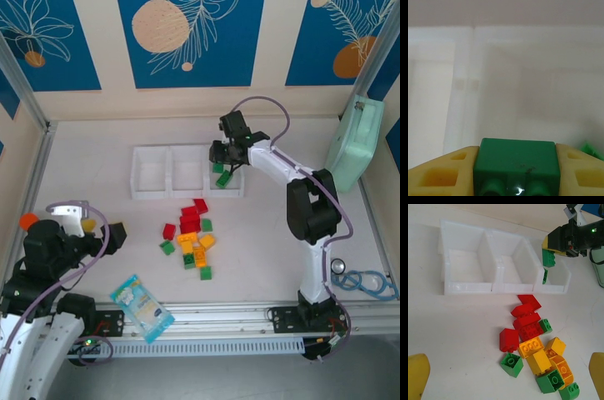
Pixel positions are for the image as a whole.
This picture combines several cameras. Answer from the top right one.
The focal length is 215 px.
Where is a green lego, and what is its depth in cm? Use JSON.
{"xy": [516, 168], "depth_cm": 6.9}
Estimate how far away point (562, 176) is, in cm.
6.8
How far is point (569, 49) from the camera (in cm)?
12.4
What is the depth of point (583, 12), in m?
0.184
